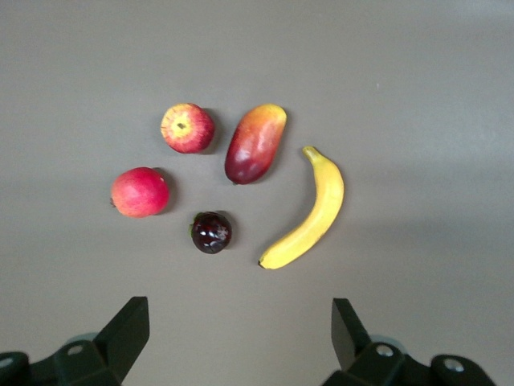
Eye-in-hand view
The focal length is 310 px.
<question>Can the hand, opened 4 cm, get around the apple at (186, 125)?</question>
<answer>nope</answer>
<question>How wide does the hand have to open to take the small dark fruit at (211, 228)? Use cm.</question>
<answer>approximately 5.9 cm</answer>
